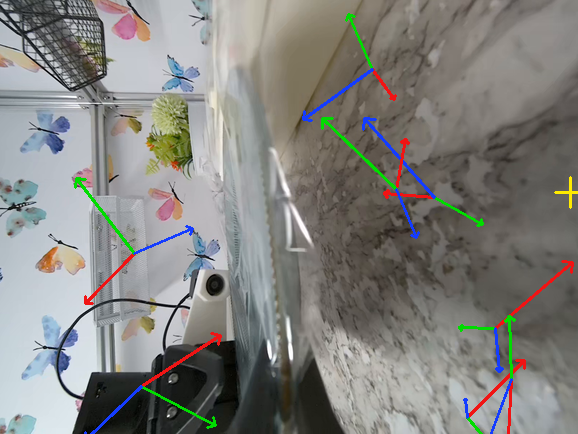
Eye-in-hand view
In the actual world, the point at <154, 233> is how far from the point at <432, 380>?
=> 752 mm
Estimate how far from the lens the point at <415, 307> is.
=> 127 mm
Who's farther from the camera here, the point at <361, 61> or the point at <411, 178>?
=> the point at <361, 61>
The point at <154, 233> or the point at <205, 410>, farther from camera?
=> the point at <154, 233>
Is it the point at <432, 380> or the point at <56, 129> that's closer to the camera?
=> the point at <432, 380>
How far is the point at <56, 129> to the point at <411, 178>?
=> 912 mm
